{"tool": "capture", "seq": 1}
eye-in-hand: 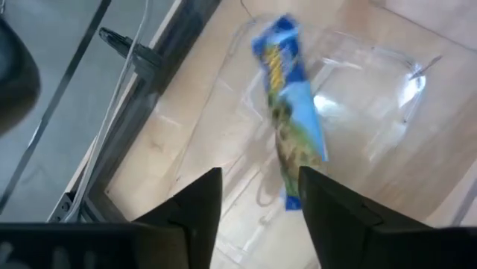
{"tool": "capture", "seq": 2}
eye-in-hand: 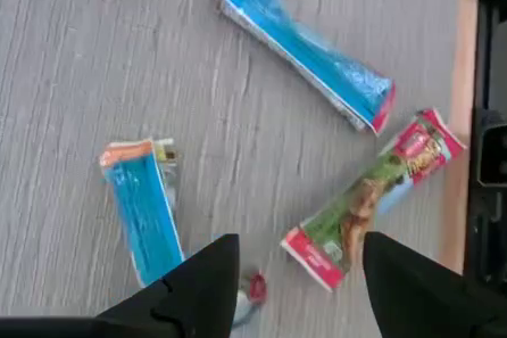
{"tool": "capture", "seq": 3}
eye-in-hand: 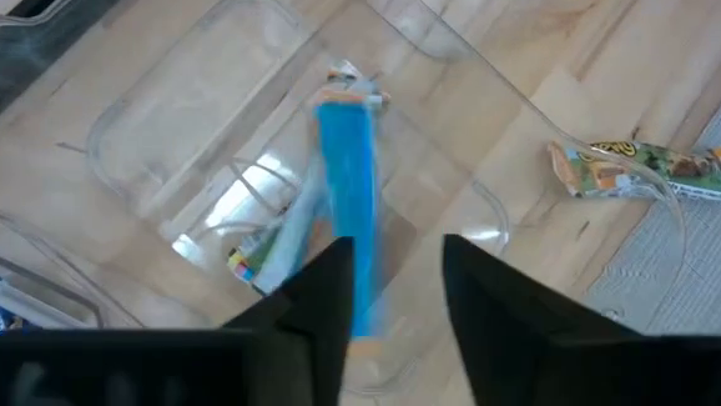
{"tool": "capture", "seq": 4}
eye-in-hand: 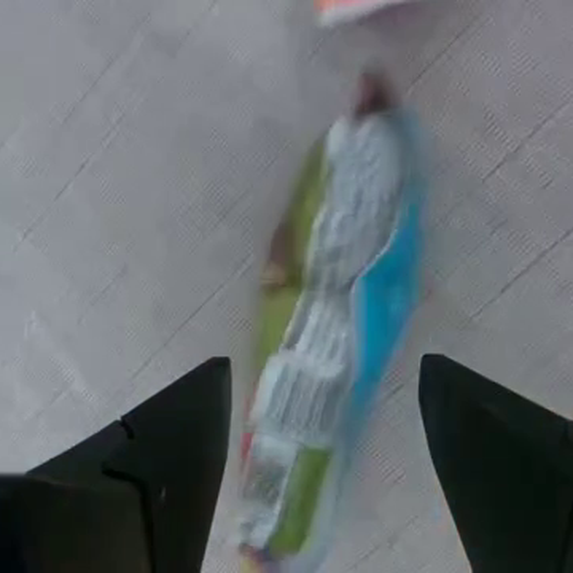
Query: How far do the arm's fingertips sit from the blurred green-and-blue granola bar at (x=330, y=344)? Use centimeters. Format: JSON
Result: {"value_cm": 2.1}
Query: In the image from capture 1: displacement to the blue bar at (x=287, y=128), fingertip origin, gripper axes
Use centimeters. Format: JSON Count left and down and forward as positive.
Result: {"left_cm": -2.2, "down_cm": -0.4, "forward_cm": 6.3}
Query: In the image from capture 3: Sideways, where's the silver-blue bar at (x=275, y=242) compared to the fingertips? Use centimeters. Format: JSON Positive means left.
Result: {"left_cm": 6.2}
